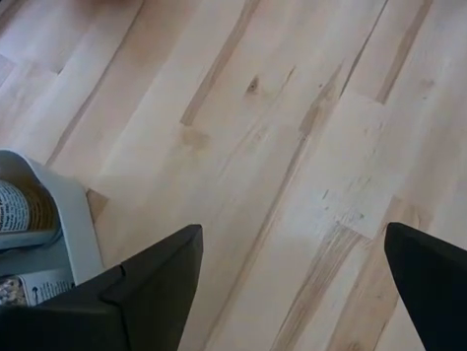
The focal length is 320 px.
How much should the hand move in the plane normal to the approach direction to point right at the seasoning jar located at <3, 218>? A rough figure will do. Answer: 19 cm to the left, 4 cm down
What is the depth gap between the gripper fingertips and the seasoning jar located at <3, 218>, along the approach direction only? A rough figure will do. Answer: 10 cm
